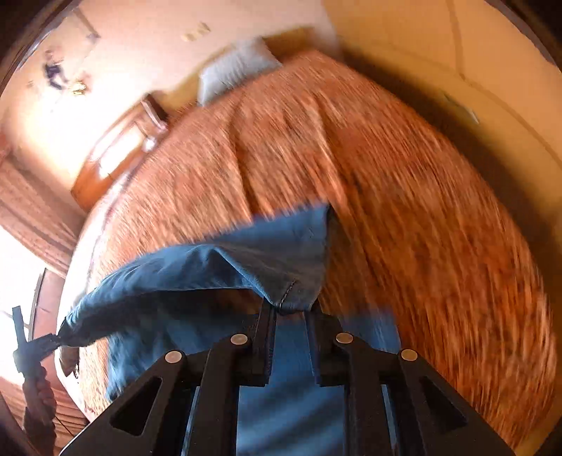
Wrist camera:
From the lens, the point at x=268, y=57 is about 816 millimetres away.
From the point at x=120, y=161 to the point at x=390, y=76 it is 2020 millimetres.
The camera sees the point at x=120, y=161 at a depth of 1395 millimetres.
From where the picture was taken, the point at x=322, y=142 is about 368 millimetres away.
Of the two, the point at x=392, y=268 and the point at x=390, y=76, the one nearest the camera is the point at x=392, y=268.
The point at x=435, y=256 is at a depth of 203 millimetres.
